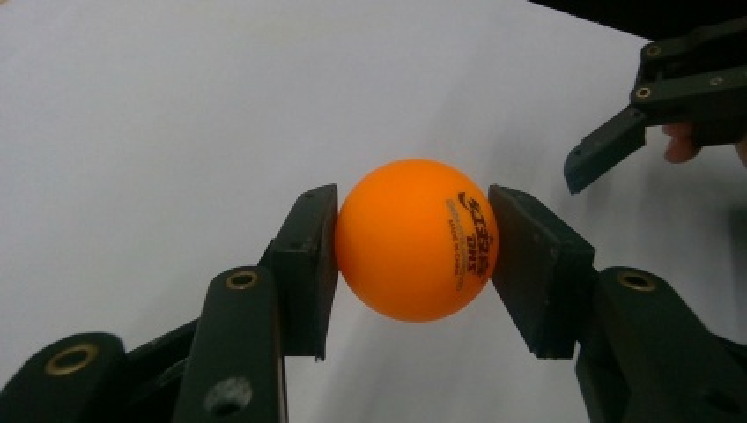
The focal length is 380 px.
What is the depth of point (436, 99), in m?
0.241
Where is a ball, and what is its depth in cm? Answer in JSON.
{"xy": [416, 251], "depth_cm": 7.8}
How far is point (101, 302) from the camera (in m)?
0.158
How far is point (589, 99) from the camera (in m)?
0.257
